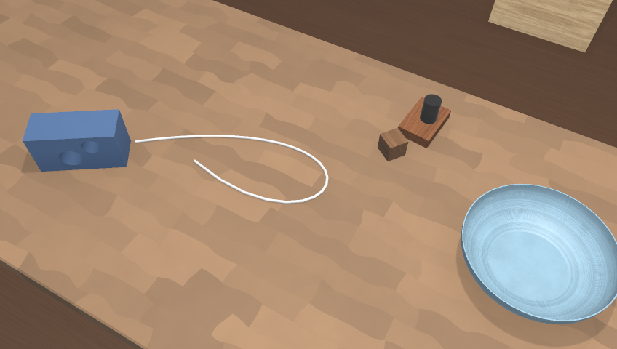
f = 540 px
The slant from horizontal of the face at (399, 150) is 90 deg.
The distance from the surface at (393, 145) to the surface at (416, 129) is 5 centimetres.
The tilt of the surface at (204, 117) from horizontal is 0 deg.
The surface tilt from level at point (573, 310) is 35 deg.
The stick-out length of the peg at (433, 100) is 3 centimetres.
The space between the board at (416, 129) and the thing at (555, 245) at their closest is 11 centimetres.
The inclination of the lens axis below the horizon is 52 deg.
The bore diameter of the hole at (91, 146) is 2 centimetres.
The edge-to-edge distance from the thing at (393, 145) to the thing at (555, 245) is 11 centimetres.
